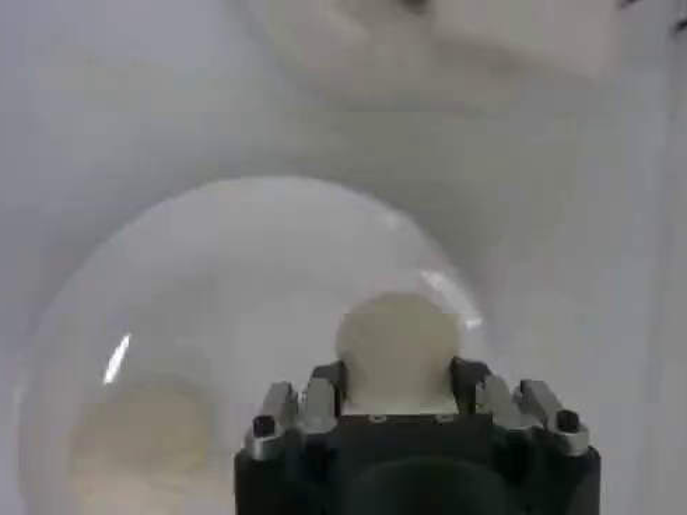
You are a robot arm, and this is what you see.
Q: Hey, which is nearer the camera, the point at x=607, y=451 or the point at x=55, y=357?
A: Looks like the point at x=55, y=357.
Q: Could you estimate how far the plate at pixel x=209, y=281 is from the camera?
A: Roughly 31.0cm.
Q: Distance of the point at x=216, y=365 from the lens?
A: It's about 31.4cm away.
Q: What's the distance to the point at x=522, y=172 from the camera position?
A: I'd estimate 37.8cm.
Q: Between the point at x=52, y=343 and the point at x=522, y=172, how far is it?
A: Looks like 36.1cm.
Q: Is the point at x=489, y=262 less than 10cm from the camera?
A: no
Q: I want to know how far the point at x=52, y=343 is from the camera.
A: Maybe 28.4cm.
